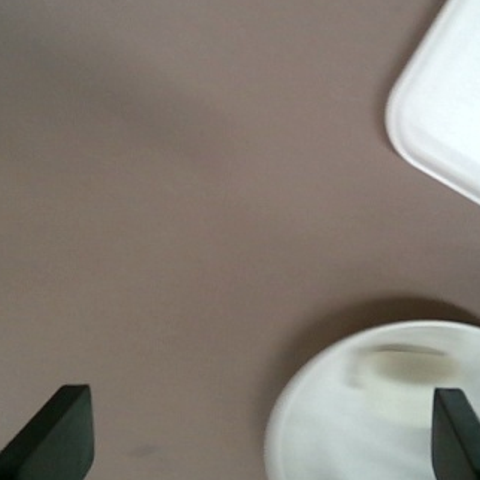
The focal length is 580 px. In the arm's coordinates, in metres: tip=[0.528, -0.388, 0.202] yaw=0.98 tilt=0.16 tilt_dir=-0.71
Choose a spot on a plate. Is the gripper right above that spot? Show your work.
Plate: at (337, 465)
Spot straight below the gripper: (287, 221)
Error right in the image: about 0.031 m
Error up in the image: about -0.180 m
Image right, in the arm's axes = (cos(yaw), sin(yaw)) = (cos(0.98), sin(0.98)) = (0.557, 0.830)
Image up, in the arm's axes = (-sin(yaw), cos(yaw)) = (-0.830, 0.557)
Move = error right * image right + error up * image up = 0.031 * (0.557, 0.830) + (-0.180) * (-0.830, 0.557) = (0.167, -0.075) m
Target = tip + move = (0.528, -0.388) + (0.167, -0.075) = (0.695, -0.463) m
Length of the move = sqrt(0.167^2 + (-0.075)^2) = 0.183 m
Lined up (within 0.02 m)? 0.183 >= 0.02, so no
